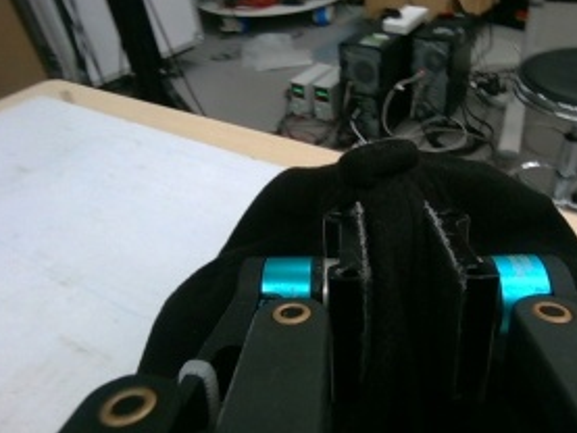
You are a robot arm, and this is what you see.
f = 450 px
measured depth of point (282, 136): 185.2 centimetres
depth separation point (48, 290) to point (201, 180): 9.1 centimetres
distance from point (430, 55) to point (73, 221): 146.8 centimetres
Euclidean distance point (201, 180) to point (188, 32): 227.4 centimetres
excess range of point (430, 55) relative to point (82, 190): 110.2 centimetres
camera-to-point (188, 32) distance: 248.9 centimetres
